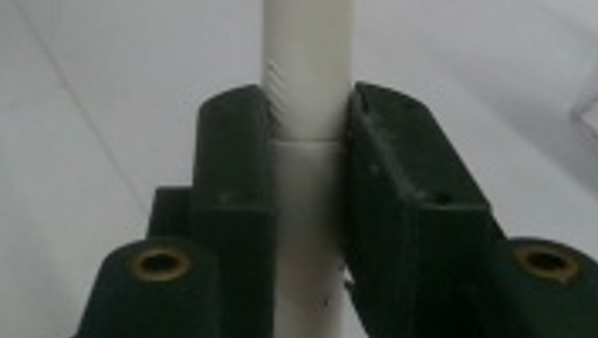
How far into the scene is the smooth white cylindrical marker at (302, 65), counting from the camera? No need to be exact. Depth: 9 centimetres.
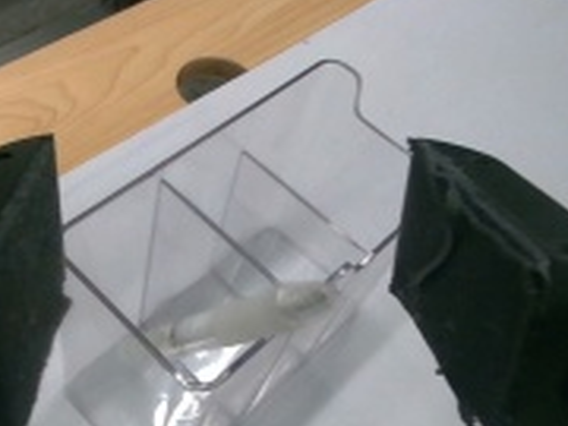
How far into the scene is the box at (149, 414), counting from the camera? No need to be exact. Depth: 20 centimetres.
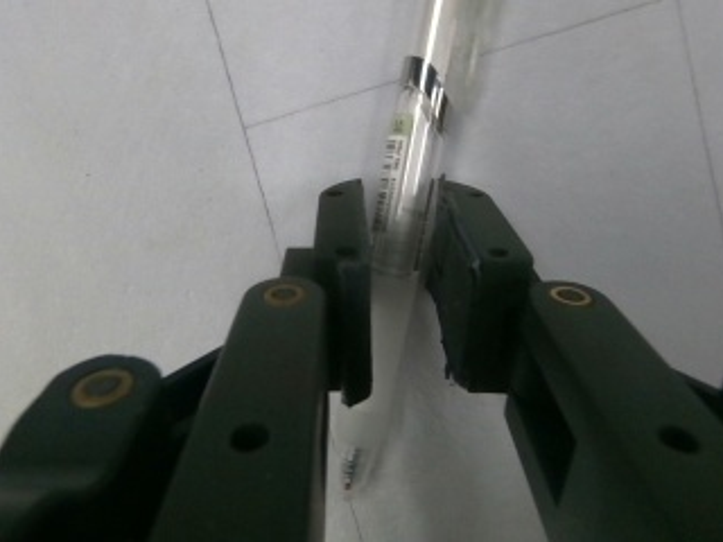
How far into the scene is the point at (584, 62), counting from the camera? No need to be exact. Depth: 10 centimetres.
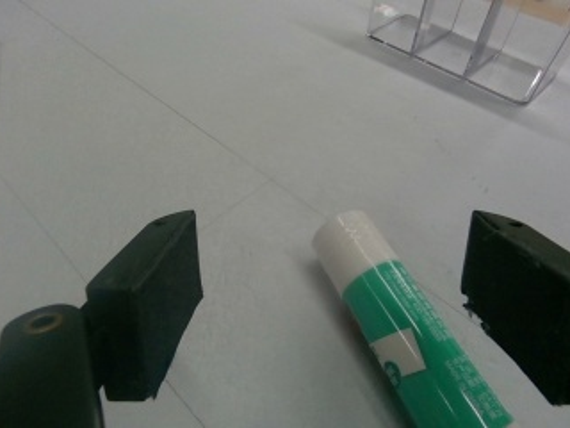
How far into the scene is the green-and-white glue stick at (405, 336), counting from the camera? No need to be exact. Depth: 12 centimetres.
